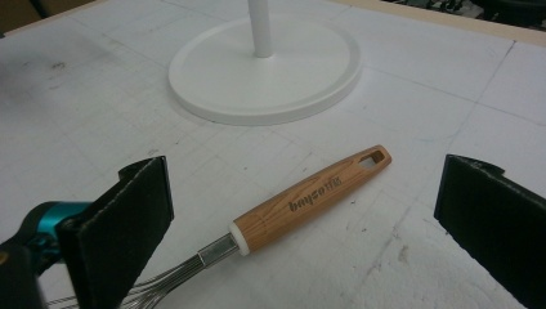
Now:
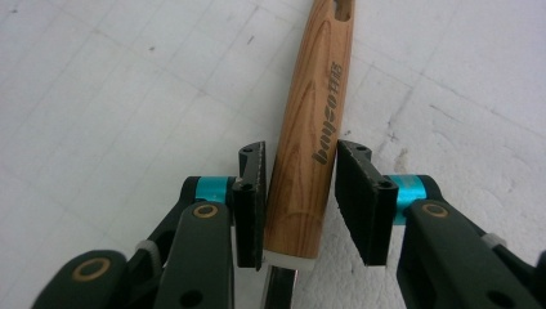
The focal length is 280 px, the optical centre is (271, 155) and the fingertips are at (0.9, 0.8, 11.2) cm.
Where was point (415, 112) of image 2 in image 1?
[412, 223]
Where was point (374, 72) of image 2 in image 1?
[382, 195]
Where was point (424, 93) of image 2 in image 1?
[418, 211]
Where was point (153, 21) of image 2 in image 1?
[249, 154]
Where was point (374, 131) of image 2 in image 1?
[383, 232]
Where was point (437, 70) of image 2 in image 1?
[427, 198]
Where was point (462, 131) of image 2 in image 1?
[449, 240]
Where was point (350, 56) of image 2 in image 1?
[366, 182]
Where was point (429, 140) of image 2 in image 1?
[424, 242]
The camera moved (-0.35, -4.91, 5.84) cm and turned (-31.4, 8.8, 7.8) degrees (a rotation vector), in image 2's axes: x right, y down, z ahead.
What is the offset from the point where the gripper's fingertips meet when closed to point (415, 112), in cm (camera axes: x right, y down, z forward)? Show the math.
In image 1: (412, 223)
Lens distortion: small
Without the rotation = (412, 223) rotated by (31.4, -8.8, -7.8) degrees = (362, 49)
Disparity in y = 49 - 112 = -63 px
Pixels from centre = 49 - 155 = -106 px
Depth = (focal length · move down - pixels from centre · move ahead) / disparity = (280 · (-4.91) - (-106) · 5.84) / (-63) = (-1374.8 - (-619.04)) / (-63) = -755.76 / (-63) = 12.0 cm
Right of the camera = (x - centre x) · depth / focal length = (415 - 271) · 12.0 / 280 = 6.2 cm
Down from the camera = (y - centre y) · depth / focal length = (112 - 155) · 12.0 / 280 = -1.8 cm
Offset = (right, down, depth) - fingertips = (6.2, -1.8, 12.0) - (0.9, 0.8, 11.2) = (5.3, -2.6, 0.8) cm
Between the fingers? no
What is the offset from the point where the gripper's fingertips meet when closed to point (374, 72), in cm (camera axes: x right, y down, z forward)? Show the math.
In image 1: (382, 195)
Lens distortion: small
Without the rotation = (382, 195) rotated by (31.4, -8.8, -7.8) degrees = (335, 23)
Disparity in y = 23 - 72 = -49 px
Pixels from centre = 23 - 155 = -132 px
Depth = (focal length · move down - pixels from centre · move ahead) / disparity = (280 · (-4.91) - (-132) · 5.84) / (-49) = (-1374.8 - (-770.88)) / (-49) = -603.92 / (-49) = 12.3 cm
Right of the camera = (x - centre x) · depth / focal length = (374 - 271) · 12.3 / 280 = 4.5 cm
Down from the camera = (y - centre y) · depth / focal length = (72 - 155) · 12.3 / 280 = -3.6 cm
Offset = (right, down, depth) - fingertips = (4.5, -3.6, 12.3) - (0.9, 0.8, 11.2) = (3.6, -4.4, 1.1) cm
Between the fingers? no
